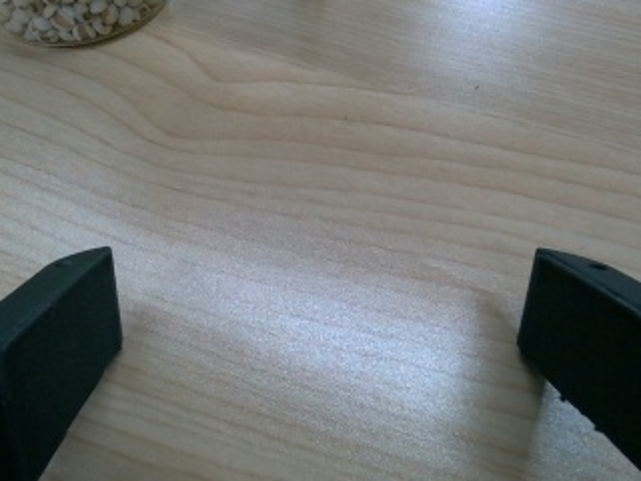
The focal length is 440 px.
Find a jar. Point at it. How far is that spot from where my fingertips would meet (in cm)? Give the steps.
Where the fingertips would meet: at (313, 265), depth ≈ 11.2 cm
Jar: at (49, 23), depth ≈ 13.4 cm
Ahead = object depth − fingertip depth = 13.4 − 11.2 = 2.2 cm
Right of the fingertips ≈ -8.0 cm
Down from the fingertips ≈ -7.4 cm
Distance = √(ahead² + right² + down²) = √(2.2² + (-8.0)² + (-7.4)²) = 11.1 cm
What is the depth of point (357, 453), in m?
0.088
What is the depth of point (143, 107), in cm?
13.1
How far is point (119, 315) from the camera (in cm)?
9.6
